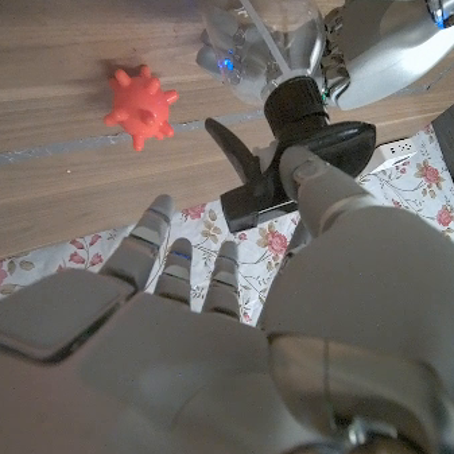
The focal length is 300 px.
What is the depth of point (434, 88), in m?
0.62
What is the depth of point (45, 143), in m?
0.32
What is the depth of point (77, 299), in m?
0.07
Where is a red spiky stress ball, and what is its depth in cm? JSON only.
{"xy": [140, 101], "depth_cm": 26.3}
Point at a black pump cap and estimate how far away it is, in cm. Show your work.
Pixel: (295, 104)
Endpoints: (286, 81), (298, 121)
Apparent size = √((298 - 286)² + (121 - 81)²) = 42 px
Actual size ≈ 2.7 cm
Distance from the camera = focal length · actual size / apparent size = 300 · 2.7 / 42 = 19.3 cm
